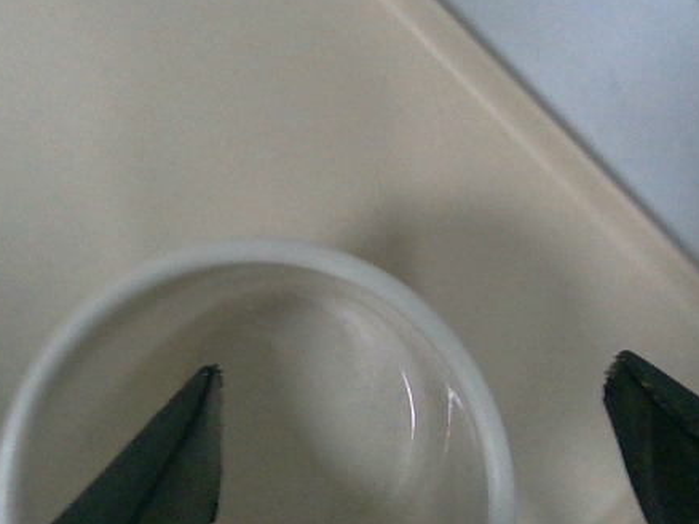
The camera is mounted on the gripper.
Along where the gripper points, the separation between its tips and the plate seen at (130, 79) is 147 mm.
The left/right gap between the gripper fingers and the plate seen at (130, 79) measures 82 mm left.
